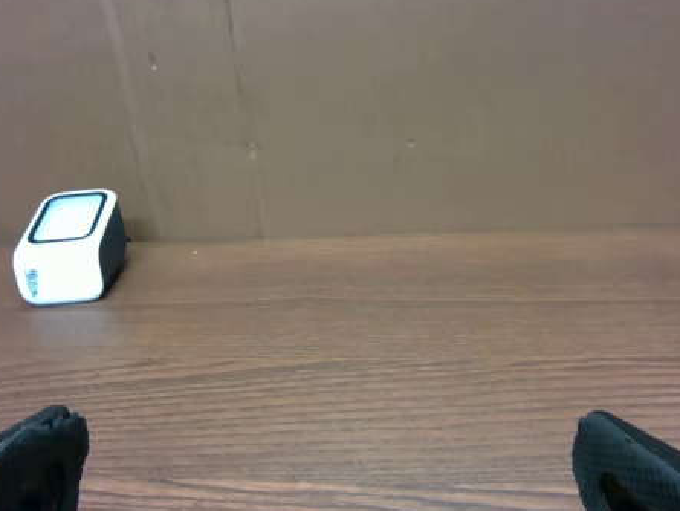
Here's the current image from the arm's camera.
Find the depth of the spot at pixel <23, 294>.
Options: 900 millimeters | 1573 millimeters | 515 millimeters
515 millimeters
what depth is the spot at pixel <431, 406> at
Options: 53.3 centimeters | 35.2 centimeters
35.2 centimeters
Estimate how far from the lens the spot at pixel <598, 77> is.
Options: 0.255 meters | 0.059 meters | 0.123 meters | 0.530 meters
0.530 meters
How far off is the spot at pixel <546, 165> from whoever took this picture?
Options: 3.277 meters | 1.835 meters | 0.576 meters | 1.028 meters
0.576 meters
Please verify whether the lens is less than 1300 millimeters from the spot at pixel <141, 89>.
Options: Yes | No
Yes
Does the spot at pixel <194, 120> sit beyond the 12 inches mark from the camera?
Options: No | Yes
Yes
